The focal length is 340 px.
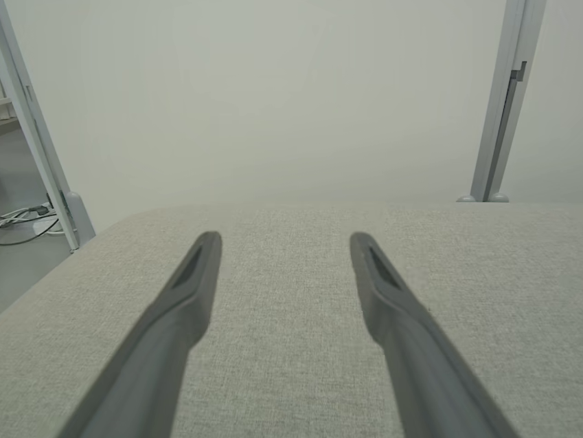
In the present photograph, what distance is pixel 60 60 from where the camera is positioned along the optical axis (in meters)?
0.740

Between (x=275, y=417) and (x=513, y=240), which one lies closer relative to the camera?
(x=275, y=417)

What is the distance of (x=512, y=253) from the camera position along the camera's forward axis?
0.313m

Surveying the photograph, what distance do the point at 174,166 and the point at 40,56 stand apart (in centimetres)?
37.3

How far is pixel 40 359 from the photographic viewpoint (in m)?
0.254

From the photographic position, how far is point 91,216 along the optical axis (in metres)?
0.960

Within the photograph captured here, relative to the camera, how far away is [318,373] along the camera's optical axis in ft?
0.722

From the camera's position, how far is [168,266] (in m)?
0.348

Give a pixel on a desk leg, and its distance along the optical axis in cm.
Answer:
(24, 113), 80.6 cm

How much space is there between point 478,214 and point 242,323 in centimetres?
29.9

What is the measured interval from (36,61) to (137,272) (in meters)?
0.714

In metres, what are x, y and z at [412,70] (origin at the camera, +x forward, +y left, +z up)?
(0.627, -0.226, 0.278)

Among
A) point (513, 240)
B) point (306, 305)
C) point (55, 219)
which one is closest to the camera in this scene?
point (306, 305)

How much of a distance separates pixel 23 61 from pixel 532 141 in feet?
3.665

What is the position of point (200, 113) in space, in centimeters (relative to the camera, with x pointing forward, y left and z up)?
(74.5, 19.8, 23.2)

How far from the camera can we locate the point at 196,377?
227 millimetres

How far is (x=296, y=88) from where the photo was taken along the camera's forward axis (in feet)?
2.234

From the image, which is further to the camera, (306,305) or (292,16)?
(292,16)
